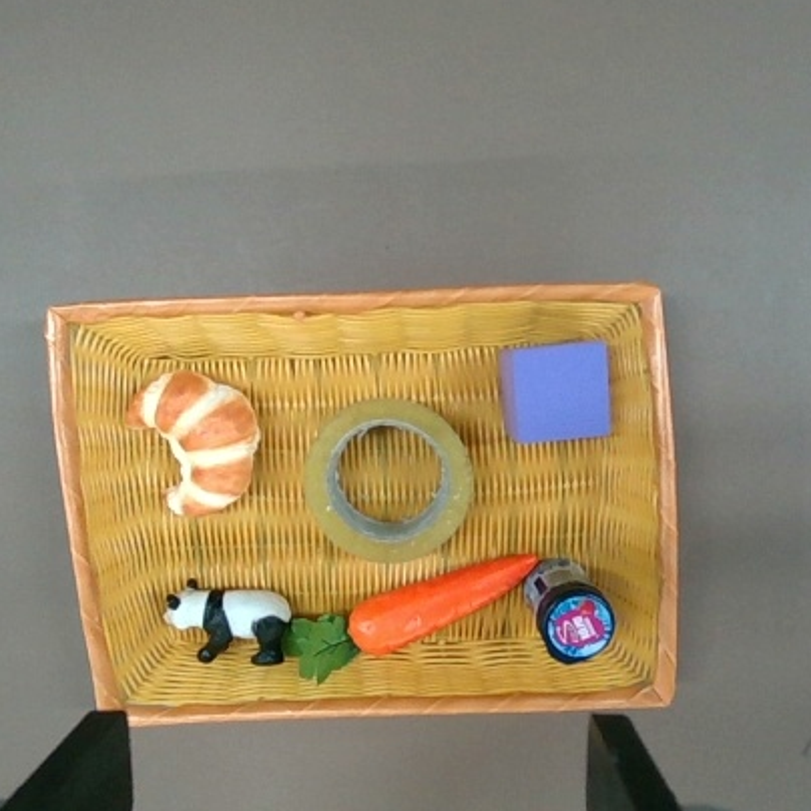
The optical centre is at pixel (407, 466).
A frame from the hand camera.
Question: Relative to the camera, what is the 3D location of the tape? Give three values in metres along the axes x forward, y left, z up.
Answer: (0.524, 0.029, -0.047)

